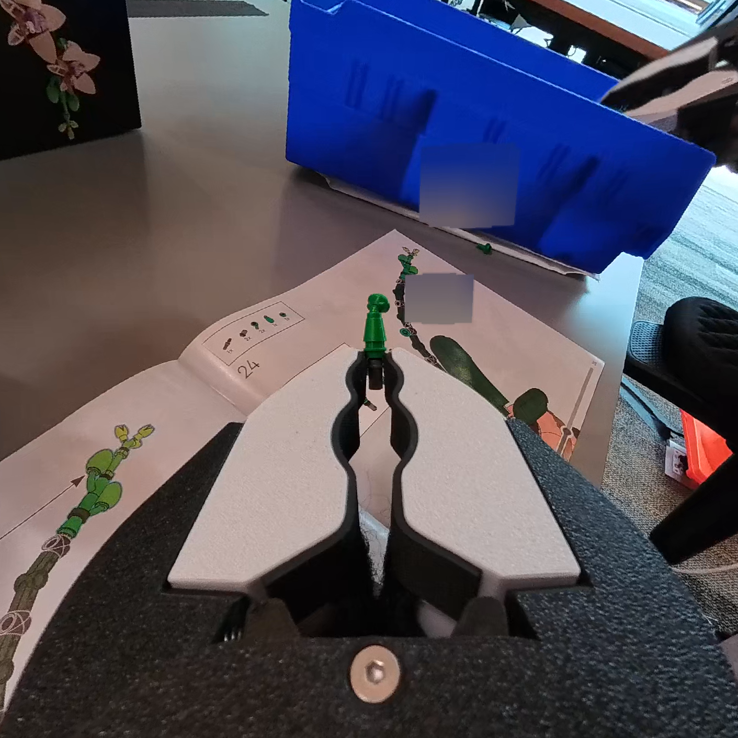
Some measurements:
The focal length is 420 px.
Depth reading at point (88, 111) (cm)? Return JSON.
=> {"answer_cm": 27.3}
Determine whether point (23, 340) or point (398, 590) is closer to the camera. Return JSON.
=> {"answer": "point (398, 590)"}
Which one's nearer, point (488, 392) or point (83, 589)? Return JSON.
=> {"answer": "point (83, 589)"}
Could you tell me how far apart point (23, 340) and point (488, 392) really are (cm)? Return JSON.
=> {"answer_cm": 21.8}
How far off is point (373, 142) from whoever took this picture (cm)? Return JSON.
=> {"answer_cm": 29.7}
